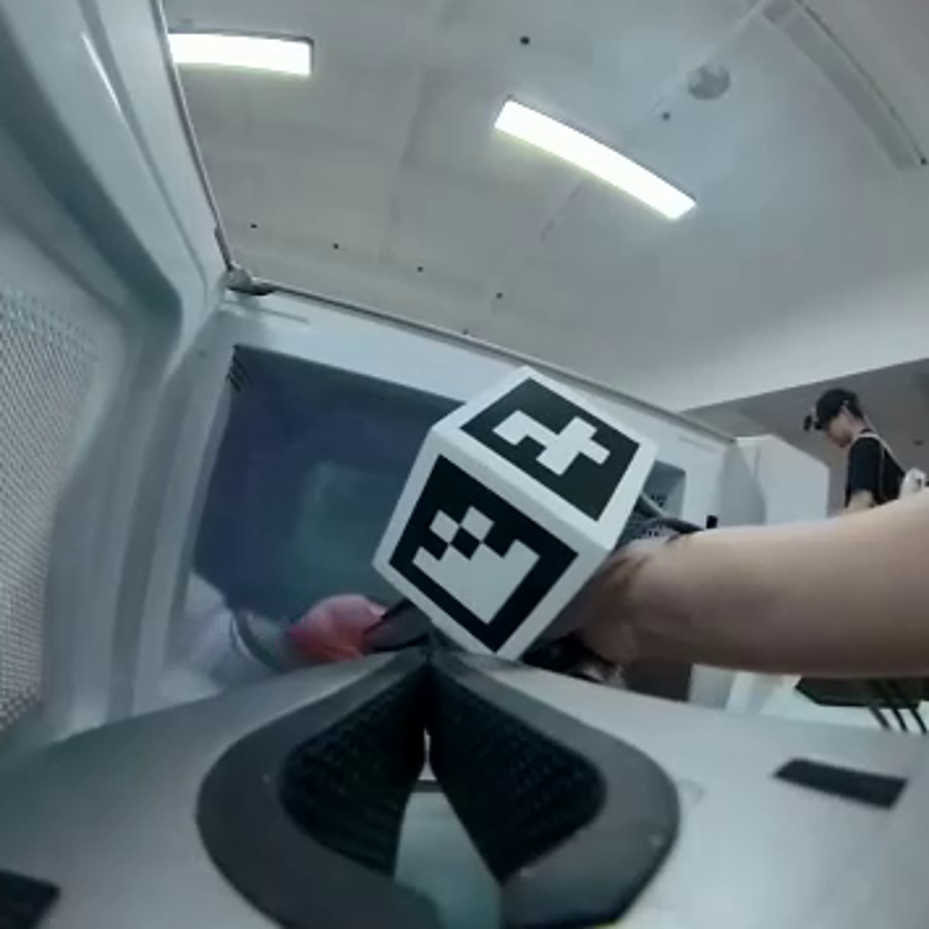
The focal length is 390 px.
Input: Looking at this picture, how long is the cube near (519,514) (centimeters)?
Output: 9.9
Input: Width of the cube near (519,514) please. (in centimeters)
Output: 6.1
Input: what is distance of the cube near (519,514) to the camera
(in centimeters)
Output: 10.9
